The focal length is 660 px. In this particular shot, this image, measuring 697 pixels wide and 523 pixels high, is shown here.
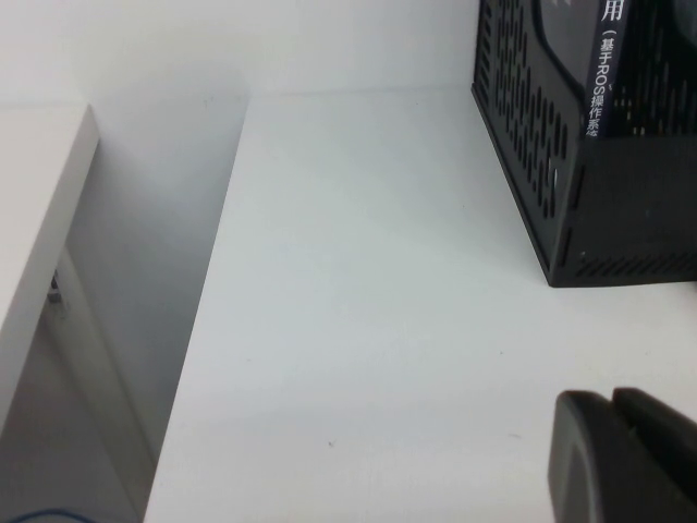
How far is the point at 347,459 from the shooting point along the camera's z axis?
304mm

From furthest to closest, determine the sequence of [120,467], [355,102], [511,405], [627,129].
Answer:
[120,467], [355,102], [627,129], [511,405]

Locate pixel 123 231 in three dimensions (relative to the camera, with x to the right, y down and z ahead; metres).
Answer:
(-0.235, -0.041, 0.703)

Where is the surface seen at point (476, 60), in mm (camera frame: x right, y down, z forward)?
(116, -185, 582)

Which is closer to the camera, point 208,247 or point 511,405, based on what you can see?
point 511,405

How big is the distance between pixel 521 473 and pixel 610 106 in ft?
0.606

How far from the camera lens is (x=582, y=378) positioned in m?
0.336

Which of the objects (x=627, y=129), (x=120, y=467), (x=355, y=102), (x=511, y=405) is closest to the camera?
(x=511, y=405)

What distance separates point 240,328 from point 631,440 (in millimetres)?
300

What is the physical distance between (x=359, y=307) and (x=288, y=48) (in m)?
0.302

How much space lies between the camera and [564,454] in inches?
4.09

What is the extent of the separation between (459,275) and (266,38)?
0.994 ft

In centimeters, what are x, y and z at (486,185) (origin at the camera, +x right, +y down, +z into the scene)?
(10.4, -6.2, 48.1)

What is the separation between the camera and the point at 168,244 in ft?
2.346

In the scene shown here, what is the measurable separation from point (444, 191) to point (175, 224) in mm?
335

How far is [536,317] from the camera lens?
372mm

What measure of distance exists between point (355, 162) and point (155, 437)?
571 millimetres

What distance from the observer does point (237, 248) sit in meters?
0.433

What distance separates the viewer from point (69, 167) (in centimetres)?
54.4

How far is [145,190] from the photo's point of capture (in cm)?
67.1

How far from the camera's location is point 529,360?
34.8 centimetres

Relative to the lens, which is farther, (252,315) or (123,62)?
(123,62)

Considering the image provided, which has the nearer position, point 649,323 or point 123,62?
point 649,323
